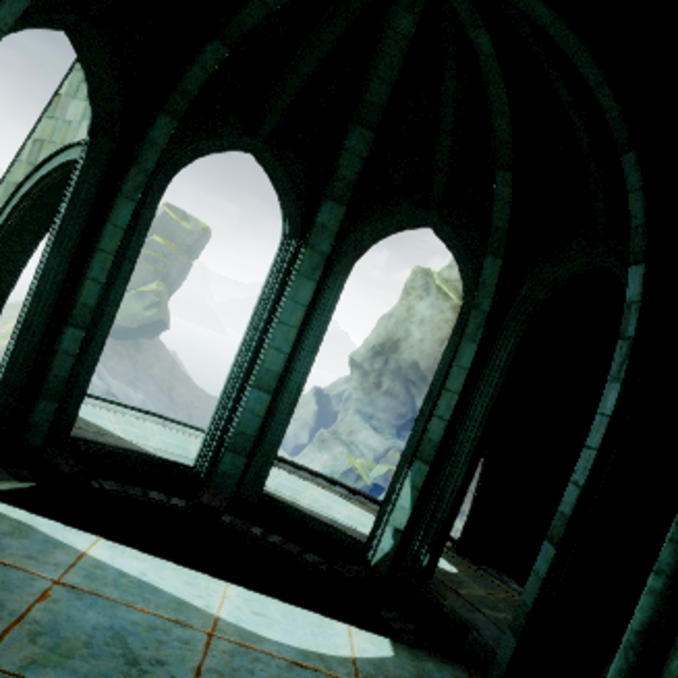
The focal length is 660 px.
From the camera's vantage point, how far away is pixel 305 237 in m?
11.7

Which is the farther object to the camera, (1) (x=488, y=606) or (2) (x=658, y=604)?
(1) (x=488, y=606)

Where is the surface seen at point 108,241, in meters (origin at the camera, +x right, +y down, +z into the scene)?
(-3.47, -1.43, 10.40)

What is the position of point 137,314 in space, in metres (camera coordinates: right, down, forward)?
(-22.33, -2.44, 75.83)

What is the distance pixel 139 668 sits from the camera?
5631mm

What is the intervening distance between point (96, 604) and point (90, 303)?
5.29 meters

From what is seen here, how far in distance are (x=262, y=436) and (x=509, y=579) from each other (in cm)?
588

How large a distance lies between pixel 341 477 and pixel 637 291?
40.1 m

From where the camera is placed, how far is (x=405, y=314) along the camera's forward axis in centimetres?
5841

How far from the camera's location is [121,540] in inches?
575

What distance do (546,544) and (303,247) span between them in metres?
6.37

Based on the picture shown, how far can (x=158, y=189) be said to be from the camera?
11.1 m

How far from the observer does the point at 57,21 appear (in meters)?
8.87

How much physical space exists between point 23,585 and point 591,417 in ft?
34.8

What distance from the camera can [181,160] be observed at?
11.1 m

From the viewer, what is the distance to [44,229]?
1213 centimetres

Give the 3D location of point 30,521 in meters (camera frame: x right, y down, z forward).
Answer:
(-3.55, 2.14, 7.71)

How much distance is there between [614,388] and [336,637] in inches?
174

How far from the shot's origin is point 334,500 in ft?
45.9
